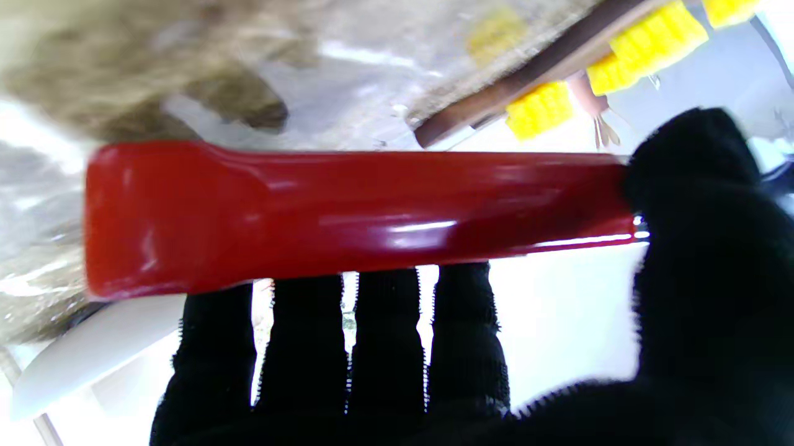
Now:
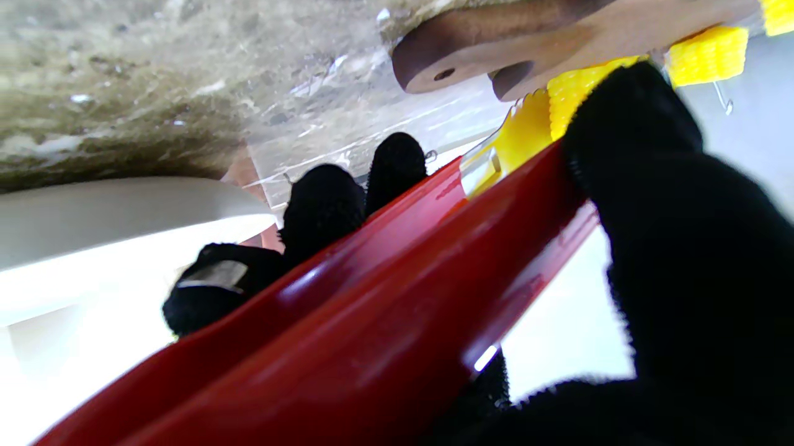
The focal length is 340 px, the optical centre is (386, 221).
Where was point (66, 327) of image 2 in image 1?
[132, 370]
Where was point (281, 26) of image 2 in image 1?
[371, 143]
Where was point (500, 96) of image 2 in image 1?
[474, 130]
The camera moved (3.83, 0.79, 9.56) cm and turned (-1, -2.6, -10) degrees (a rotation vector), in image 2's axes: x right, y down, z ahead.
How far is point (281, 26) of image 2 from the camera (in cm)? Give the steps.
Same point in image 1: (371, 143)
Lens distortion: small
Without the rotation = (371, 143) rotated by (1, 2.6, 10) degrees = (401, 137)
Shift in x = 401 - 281 = 120 px
Pixels from centre = 401 - 386 = 15 px
Depth = (focal length × move right - pixels from centre × move ahead) / shift = (340 × 3.83 - 15 × 9.56) / 120 = (1302.2 - 143.4) / 120 = 1158.8 / 120 = 9.7 cm
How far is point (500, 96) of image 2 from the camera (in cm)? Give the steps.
Same point in image 1: (474, 130)
Lens distortion: small
Without the rotation = (474, 130) rotated by (1, 2.6, 10) degrees = (506, 141)
Shift in y = 141 - 96 = 45 px
Pixels from centre = 141 - 221 = -80 px
Depth = (focal length × move down - pixels from centre × move ahead) / shift = (340 × 0.79 - (-80) × 9.56) / 45 = (268.6 - (-764.8)) / 45 = 1033.4 / 45 = 23.0 cm
